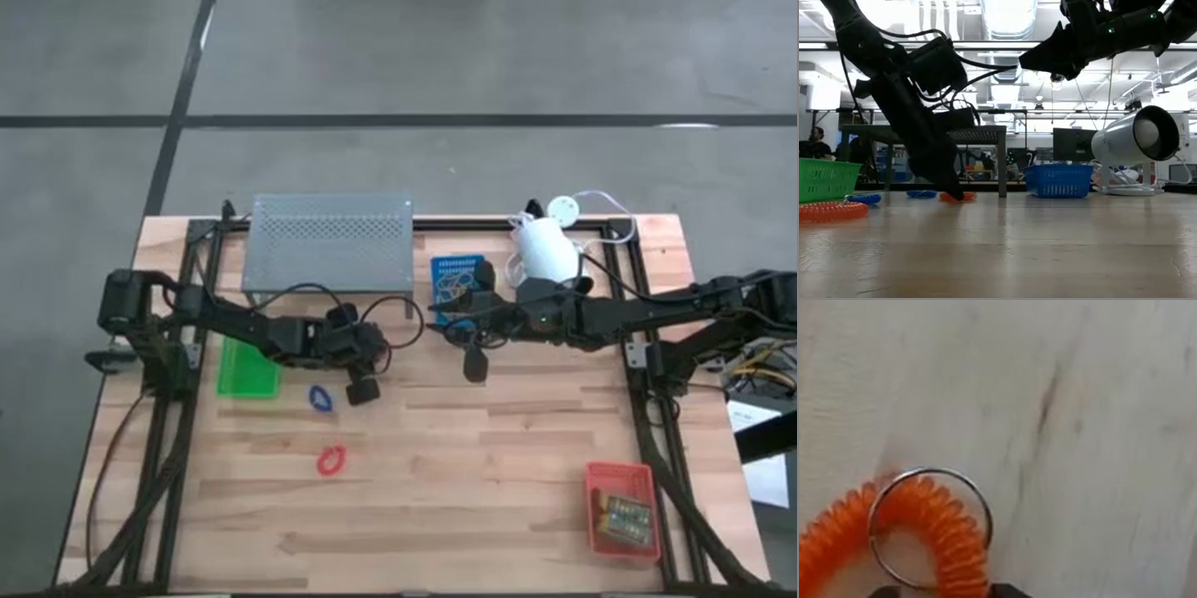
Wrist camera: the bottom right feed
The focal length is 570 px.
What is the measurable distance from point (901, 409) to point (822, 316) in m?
0.031

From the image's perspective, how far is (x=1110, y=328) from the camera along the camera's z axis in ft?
0.428

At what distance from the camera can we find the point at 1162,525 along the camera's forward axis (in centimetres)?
11.6

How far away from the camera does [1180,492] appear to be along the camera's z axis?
0.388 feet

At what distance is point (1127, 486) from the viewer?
118mm

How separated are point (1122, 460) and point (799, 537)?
0.067m

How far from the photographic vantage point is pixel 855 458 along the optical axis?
0.119 m

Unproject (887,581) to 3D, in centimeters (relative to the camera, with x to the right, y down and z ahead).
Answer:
(-2.2, 2.6, 10.9)

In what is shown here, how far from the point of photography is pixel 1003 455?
12.0 cm

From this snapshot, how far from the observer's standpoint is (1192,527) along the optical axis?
0.116 m

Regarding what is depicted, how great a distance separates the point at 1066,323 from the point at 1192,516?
0.158 ft

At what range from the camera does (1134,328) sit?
13.1 cm

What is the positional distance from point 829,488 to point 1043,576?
0.047 m

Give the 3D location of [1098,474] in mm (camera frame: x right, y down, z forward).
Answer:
(19, 5, 119)

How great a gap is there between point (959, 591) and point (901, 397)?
4.6 cm

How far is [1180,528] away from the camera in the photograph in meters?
0.116

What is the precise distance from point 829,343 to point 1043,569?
0.070m

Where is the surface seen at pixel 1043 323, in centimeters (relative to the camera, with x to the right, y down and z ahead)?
(0.9, -2.7, 13.1)
